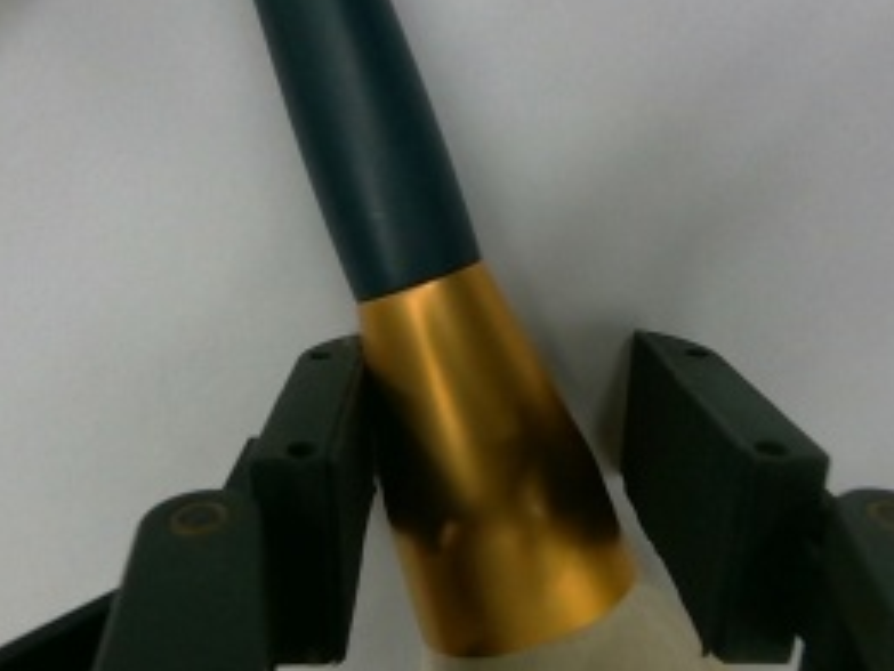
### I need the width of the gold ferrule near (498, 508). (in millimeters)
~23 millimeters

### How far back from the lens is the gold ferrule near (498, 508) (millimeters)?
~79 millimeters

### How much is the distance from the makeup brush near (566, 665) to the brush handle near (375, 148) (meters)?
~0.059 meters

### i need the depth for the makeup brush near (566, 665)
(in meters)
~0.080 meters

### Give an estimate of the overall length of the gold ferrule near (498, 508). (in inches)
~1.6 inches

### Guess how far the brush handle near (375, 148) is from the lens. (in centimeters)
~7.6 centimeters

